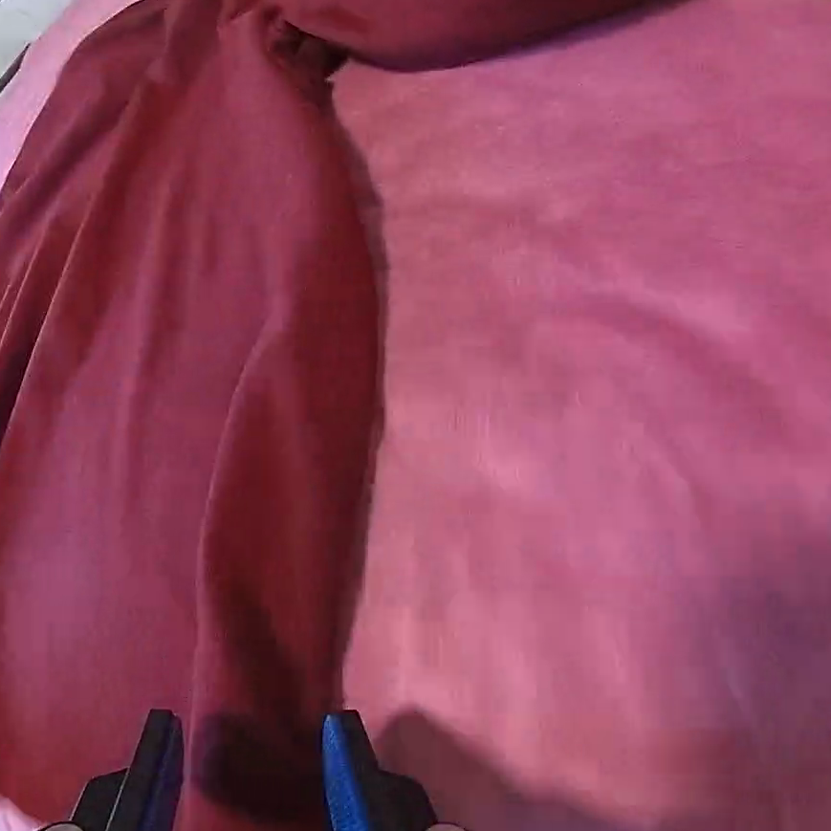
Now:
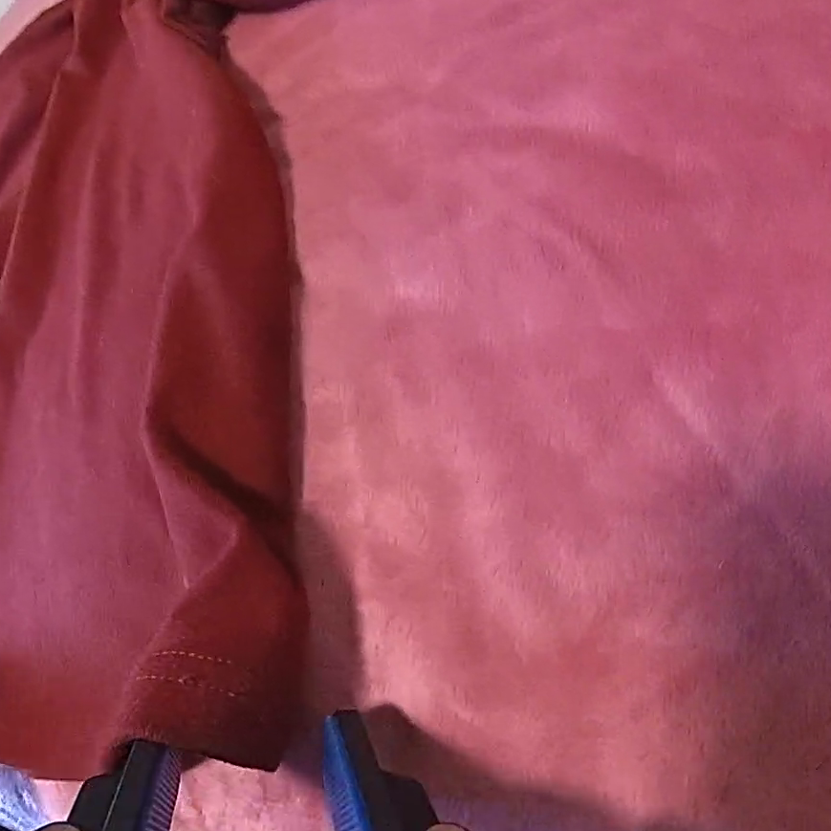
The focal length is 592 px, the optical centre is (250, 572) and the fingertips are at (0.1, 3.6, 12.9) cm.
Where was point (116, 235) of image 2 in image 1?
[182, 290]
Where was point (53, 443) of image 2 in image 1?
[86, 505]
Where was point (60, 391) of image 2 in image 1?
[102, 450]
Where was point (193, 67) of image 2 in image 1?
[291, 113]
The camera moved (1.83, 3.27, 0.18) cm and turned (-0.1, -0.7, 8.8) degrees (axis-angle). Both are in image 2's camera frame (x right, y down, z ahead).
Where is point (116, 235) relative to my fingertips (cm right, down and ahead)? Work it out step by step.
In image 1: (182, 290)
Lens distortion: too large to triangulate
Estimated depth ≈ 18.5 cm
Right of the camera ≈ -4.9 cm
Down from the camera ≈ -12.2 cm
Offset = (right, down, depth) − fingertips = (-4.9, -12.2, 18.5) − (0.1, 3.6, 12.9) = (-5.0, -15.8, 5.6) cm
Between the fingers? no
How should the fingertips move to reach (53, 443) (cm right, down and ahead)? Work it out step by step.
In image 1: (86, 505)
Lens distortion: too large to triangulate
Estimated depth ≈ 20.0 cm
Right of the camera ≈ -7.1 cm
Down from the camera ≈ -4.6 cm
Offset = (right, down, depth) − fingertips = (-7.1, -4.6, 20.0) − (0.1, 3.6, 12.9) = (-7.2, -8.2, 7.1) cm
Between the fingers? no
